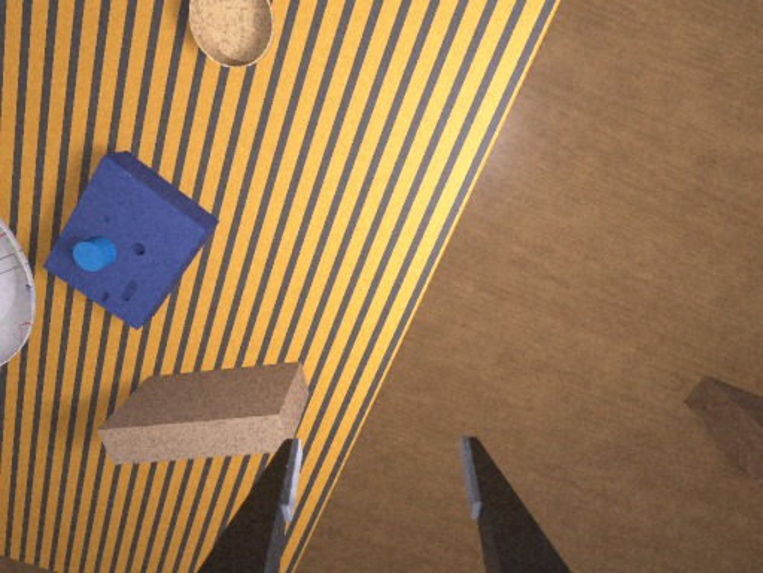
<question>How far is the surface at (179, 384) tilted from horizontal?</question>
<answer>90 deg</answer>
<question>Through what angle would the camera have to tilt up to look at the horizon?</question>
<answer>67 deg</answer>
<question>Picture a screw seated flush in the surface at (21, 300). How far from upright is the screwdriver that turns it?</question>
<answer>24 deg</answer>
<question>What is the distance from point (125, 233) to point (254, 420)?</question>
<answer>20.4 cm</answer>
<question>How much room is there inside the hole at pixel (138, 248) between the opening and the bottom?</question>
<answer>0.9 cm</answer>
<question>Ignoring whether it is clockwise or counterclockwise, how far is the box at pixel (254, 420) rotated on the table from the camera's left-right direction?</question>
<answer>8 deg</answer>
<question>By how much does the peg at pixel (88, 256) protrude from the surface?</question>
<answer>1.8 cm</answer>
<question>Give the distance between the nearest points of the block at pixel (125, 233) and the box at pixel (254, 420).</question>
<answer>7.2 cm</answer>
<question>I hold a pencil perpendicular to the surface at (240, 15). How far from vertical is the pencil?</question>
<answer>0 deg</answer>
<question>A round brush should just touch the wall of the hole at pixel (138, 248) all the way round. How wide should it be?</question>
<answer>1.2 cm</answer>
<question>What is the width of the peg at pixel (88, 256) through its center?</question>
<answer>2.7 cm</answer>
